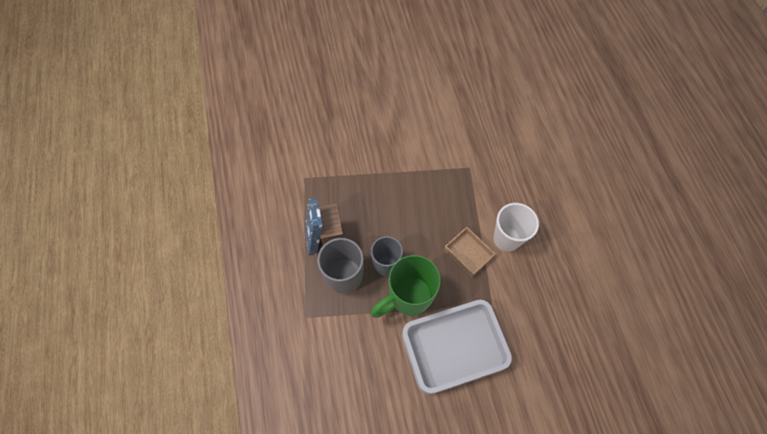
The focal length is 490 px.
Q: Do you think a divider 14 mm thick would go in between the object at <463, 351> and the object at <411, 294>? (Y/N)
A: N
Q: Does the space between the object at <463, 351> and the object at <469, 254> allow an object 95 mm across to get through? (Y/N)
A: N
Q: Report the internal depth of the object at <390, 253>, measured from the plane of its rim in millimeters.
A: 73 mm
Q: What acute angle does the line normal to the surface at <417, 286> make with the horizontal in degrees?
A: 90 deg
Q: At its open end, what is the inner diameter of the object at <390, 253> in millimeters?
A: 45 mm
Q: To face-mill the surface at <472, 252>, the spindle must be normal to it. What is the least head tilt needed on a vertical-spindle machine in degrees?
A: 0 deg
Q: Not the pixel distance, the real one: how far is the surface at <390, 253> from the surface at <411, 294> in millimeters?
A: 76 mm
